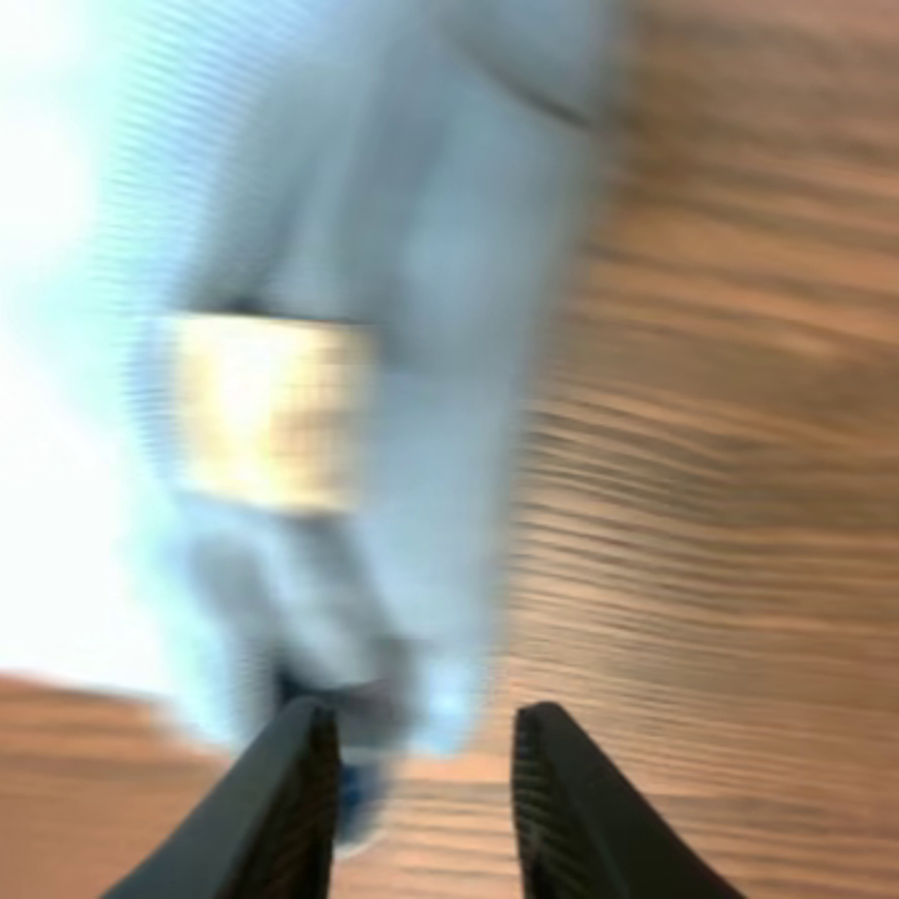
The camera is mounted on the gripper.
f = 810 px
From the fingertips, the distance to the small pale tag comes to 8.2 cm.
